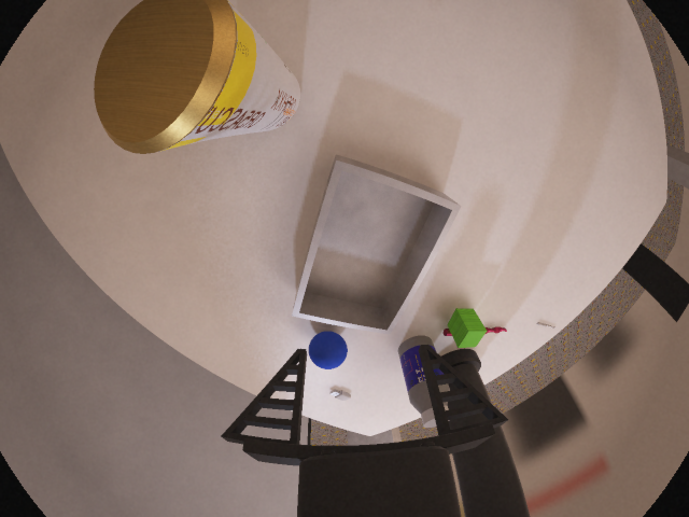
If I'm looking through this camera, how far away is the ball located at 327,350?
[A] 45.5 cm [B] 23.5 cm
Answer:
B
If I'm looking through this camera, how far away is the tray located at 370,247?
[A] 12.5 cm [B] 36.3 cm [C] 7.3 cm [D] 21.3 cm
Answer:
D
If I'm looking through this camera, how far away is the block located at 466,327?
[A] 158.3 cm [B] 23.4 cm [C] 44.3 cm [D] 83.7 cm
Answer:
B
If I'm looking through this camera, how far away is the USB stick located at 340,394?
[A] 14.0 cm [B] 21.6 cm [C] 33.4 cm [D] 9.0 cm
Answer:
C
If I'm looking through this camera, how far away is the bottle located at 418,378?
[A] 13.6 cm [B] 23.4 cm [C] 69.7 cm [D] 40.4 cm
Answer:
B
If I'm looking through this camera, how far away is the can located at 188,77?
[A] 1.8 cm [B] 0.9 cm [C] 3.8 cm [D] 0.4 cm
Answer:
C
